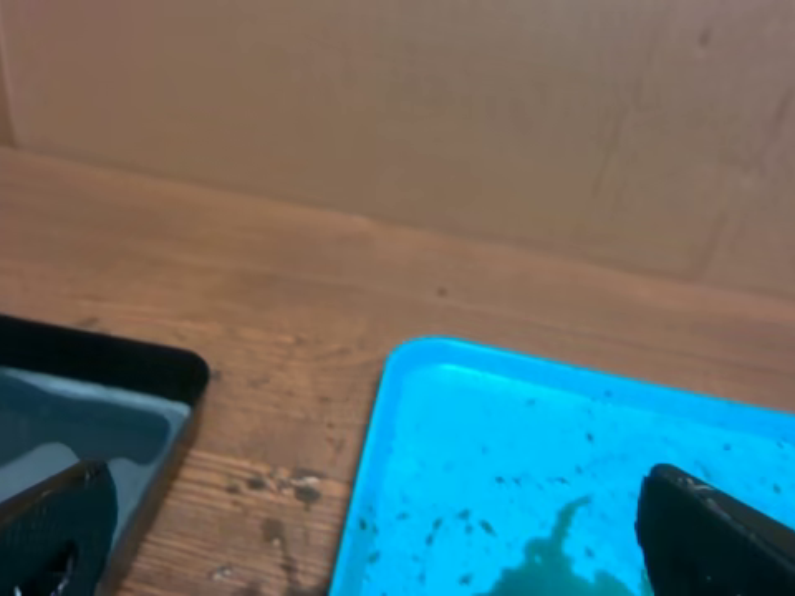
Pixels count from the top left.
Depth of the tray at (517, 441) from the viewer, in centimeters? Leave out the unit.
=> 33.8
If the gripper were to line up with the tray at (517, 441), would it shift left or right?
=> right
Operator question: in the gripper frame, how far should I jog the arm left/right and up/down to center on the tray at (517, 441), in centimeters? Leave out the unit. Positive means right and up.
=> (8.9, -15.7)
